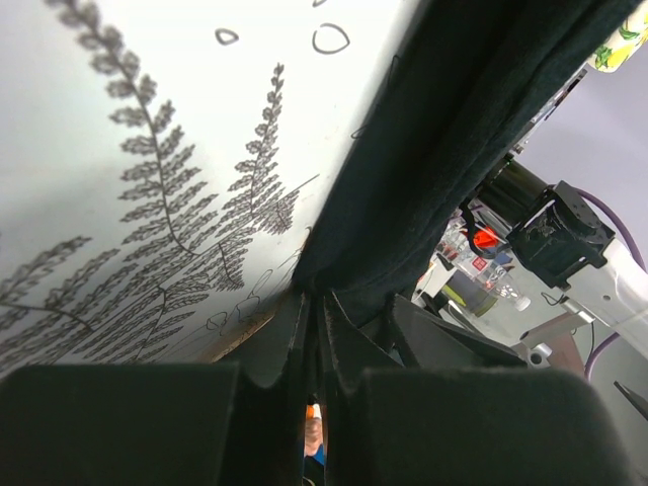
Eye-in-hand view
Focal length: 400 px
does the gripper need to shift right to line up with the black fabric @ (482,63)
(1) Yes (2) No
1
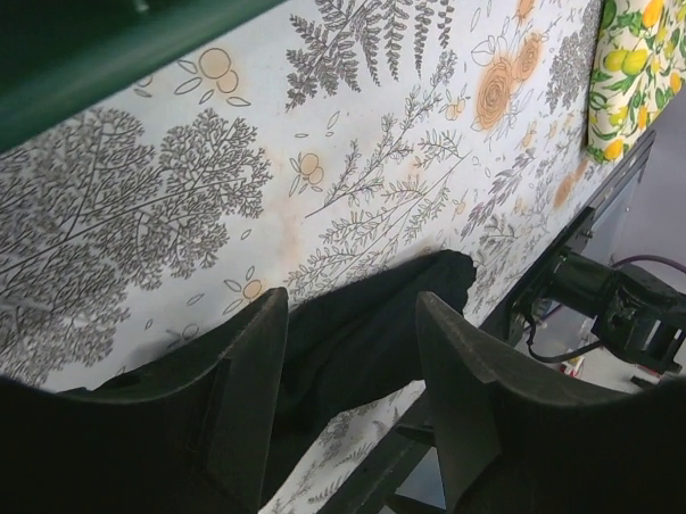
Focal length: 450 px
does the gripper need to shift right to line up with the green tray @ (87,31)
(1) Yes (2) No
2
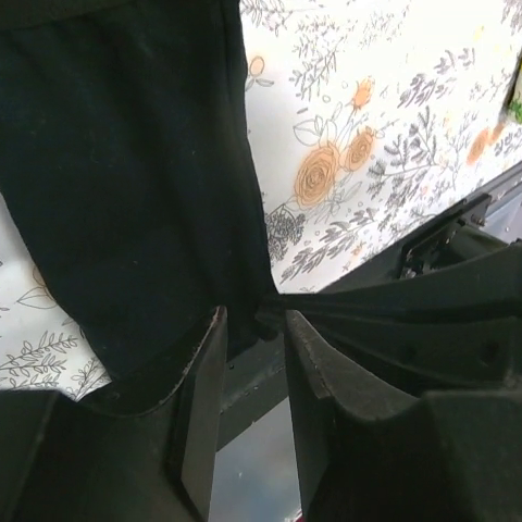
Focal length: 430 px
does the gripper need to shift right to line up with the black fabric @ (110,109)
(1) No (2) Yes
1
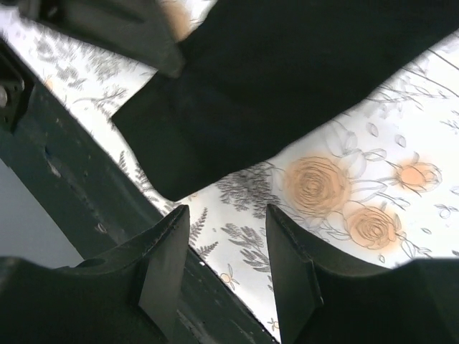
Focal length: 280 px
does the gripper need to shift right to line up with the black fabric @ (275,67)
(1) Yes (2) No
1
